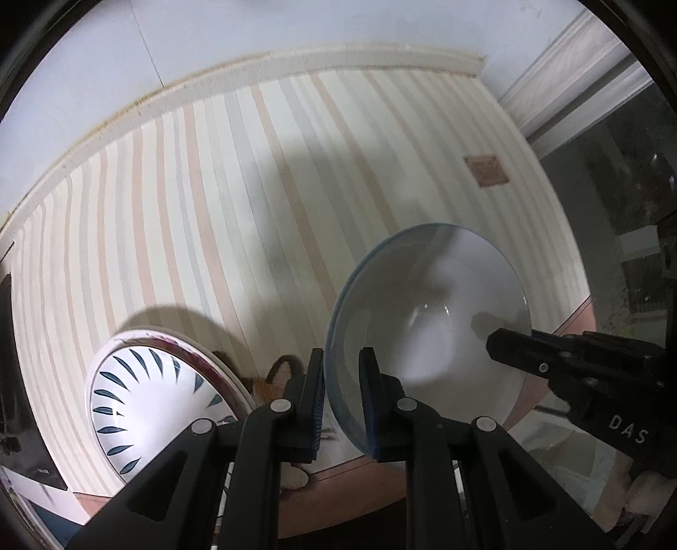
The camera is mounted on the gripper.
[INFO] distance from camera to point 534,162: 0.325 meters
[INFO] distance from camera to point 326,175: 0.254 meters
[INFO] farther from lens, point 169,306 or point 316,405: point 169,306
[INFO] point 545,359–point 266,434 distance: 0.131 meters
[INFO] point 545,359 camera range: 0.099 meters
[INFO] point 326,175–point 169,306 distance: 0.206 meters
[INFO] depth difference (point 294,311 farther than point 266,434): 0.172 meters
[INFO] distance point 534,162 to point 316,405: 0.502 meters
